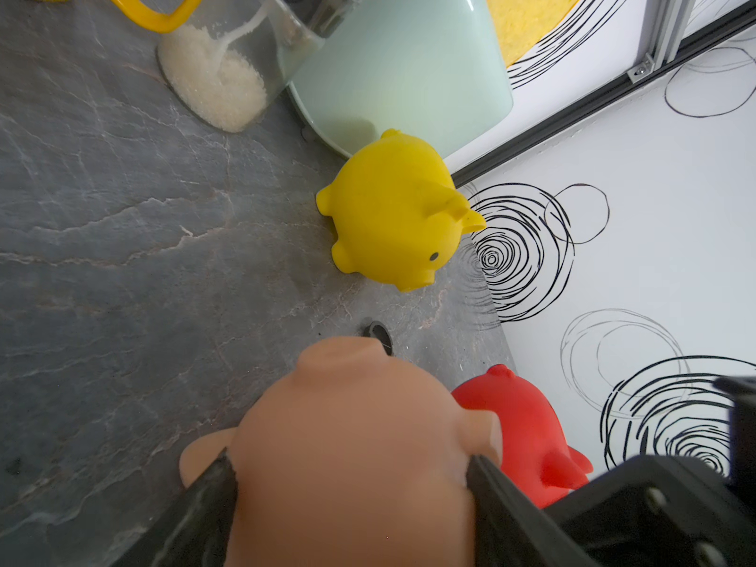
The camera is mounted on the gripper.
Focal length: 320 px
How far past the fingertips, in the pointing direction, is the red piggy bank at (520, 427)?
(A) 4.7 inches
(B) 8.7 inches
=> A
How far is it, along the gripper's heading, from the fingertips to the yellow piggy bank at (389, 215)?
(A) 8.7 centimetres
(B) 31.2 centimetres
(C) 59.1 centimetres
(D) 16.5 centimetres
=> D
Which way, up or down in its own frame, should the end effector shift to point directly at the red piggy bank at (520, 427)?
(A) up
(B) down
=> B
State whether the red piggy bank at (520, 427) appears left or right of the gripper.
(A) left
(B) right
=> B
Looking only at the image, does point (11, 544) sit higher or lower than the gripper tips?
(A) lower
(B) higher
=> A
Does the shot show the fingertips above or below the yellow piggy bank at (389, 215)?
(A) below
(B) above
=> A
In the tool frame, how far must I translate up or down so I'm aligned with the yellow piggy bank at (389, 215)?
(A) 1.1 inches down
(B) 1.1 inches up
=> B
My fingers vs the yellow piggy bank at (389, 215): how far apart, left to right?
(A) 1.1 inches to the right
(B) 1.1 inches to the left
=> A
